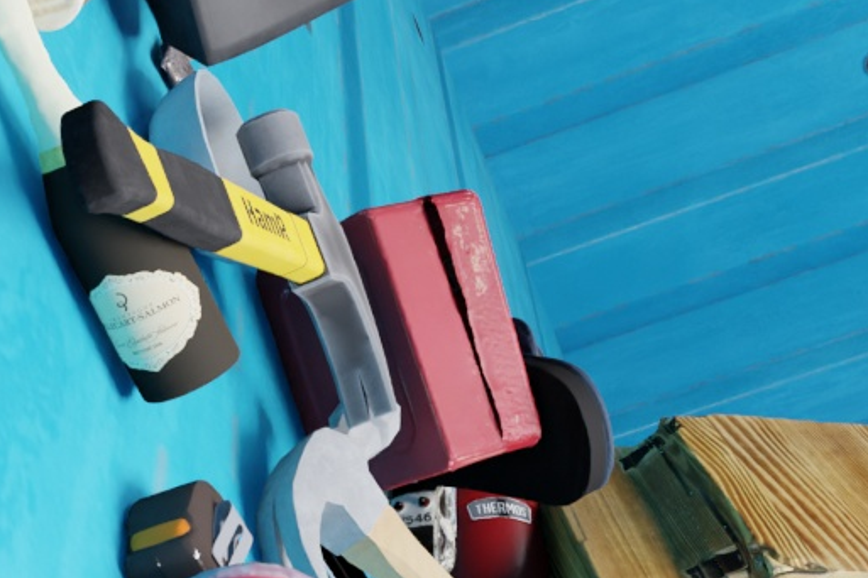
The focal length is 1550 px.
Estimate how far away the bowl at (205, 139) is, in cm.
81.5
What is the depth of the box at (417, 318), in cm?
89.8
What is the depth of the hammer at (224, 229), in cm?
67.2
